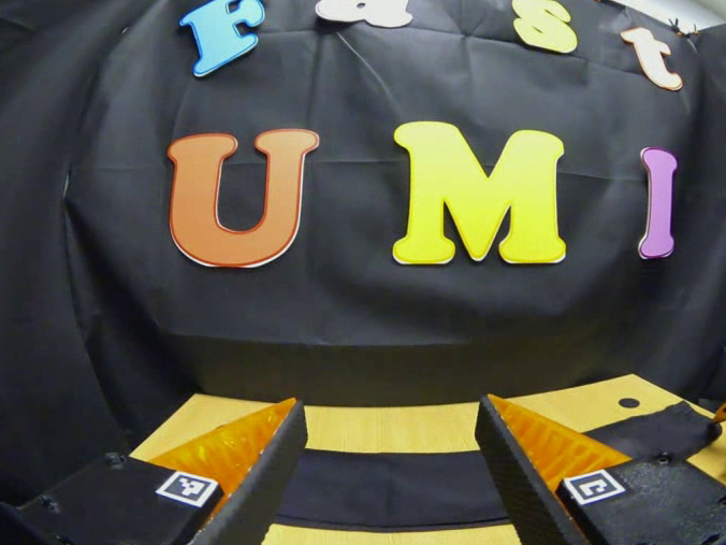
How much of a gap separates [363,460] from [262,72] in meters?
0.83

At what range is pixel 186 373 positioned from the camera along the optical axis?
65.8cm

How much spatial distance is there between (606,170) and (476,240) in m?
0.37

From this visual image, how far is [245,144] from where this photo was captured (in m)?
0.59

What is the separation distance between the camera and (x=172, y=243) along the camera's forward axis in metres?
0.61

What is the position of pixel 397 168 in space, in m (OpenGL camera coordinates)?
(0.061, 0.214, -0.592)

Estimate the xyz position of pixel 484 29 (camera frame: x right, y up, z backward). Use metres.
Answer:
(0.258, 0.627, -0.557)

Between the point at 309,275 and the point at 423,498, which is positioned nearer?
the point at 423,498

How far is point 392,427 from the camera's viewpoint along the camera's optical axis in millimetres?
577

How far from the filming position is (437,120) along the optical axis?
582 millimetres

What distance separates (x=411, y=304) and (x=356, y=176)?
280 millimetres

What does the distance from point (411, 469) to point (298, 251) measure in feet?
1.48

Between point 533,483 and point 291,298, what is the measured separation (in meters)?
0.57

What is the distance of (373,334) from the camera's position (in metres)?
0.62

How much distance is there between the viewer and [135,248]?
607 millimetres

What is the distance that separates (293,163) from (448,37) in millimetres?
467

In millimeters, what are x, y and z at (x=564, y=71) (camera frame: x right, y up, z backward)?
(462, 543, -576)

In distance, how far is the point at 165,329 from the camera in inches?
24.32

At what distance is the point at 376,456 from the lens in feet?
1.55

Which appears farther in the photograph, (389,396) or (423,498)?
(389,396)

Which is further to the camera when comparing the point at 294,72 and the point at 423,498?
the point at 294,72
